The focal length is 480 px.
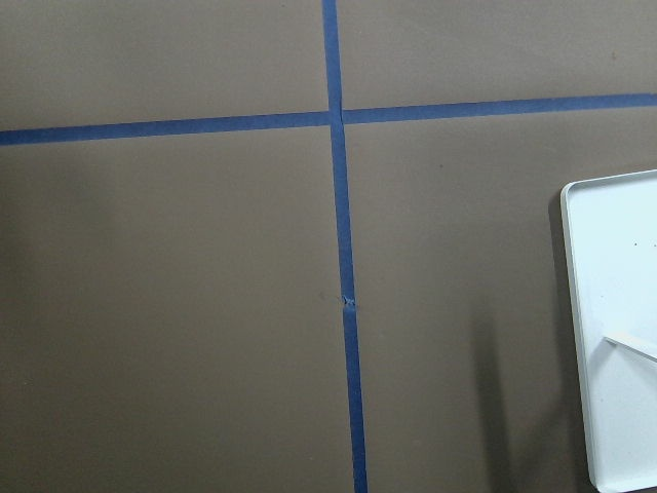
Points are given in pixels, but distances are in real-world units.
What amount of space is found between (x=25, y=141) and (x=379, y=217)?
0.25m

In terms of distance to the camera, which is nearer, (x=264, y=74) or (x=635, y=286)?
(x=264, y=74)

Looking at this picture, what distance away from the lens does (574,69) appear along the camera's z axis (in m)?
0.34

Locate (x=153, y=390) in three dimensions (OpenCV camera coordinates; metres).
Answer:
(-0.126, 0.102, 0.343)

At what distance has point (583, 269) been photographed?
35.3cm

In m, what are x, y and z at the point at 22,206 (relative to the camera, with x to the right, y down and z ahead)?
(-0.213, -0.029, 0.330)

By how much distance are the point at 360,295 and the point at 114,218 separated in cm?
18.2

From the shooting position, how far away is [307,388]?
0.35 metres

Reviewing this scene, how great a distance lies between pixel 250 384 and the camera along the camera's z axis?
346 millimetres

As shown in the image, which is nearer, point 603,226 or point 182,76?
point 182,76

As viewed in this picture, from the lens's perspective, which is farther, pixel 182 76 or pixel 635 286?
pixel 635 286

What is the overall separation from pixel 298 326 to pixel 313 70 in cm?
18.1

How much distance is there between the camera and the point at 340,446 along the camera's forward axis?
0.35m

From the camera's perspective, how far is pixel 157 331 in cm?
34.0

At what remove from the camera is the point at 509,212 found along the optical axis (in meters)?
0.35

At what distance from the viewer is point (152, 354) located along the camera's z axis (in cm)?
34.1

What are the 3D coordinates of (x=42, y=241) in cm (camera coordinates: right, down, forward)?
(-20.0, -0.5, 33.2)

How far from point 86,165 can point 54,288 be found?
0.291 feet

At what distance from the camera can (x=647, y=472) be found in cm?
36.5

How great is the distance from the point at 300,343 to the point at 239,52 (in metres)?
0.21

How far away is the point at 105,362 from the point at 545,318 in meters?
0.32
